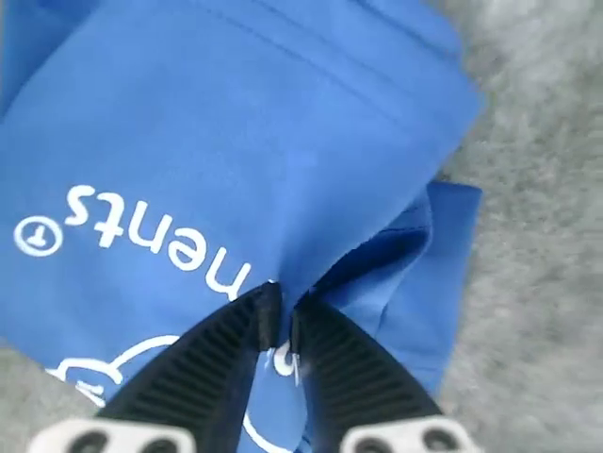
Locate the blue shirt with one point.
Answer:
(236, 142)

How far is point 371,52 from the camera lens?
11.8 cm

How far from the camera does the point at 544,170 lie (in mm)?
142

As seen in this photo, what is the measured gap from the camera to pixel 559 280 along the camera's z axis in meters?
0.162

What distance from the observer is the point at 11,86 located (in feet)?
0.419

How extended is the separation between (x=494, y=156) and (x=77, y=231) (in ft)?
0.466

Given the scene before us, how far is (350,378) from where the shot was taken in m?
0.092

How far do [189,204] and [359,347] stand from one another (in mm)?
74

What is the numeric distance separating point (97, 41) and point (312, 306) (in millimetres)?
98

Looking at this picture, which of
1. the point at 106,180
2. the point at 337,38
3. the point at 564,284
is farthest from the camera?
the point at 564,284

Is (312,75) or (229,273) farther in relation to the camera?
(229,273)

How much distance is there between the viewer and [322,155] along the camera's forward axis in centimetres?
13.0

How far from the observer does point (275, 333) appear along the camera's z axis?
0.415ft

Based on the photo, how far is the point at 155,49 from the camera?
12.2cm

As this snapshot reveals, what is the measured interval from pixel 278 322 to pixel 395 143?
0.064 m

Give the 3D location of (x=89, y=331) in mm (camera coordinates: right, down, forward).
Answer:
(-84, 40, 162)

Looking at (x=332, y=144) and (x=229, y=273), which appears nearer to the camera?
(x=332, y=144)

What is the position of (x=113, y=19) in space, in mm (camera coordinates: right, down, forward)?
(-55, -58, 120)
